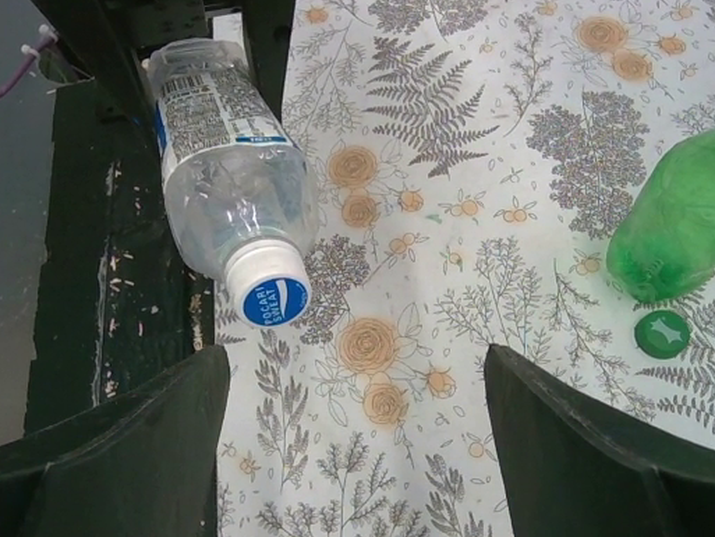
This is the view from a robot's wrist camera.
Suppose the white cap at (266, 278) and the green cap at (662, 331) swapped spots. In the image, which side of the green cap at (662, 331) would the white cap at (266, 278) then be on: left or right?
right
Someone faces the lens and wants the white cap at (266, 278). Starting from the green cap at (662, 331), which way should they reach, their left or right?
right
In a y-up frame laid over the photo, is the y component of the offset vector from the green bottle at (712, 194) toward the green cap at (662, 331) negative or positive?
negative
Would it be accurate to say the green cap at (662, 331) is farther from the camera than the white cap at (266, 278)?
yes
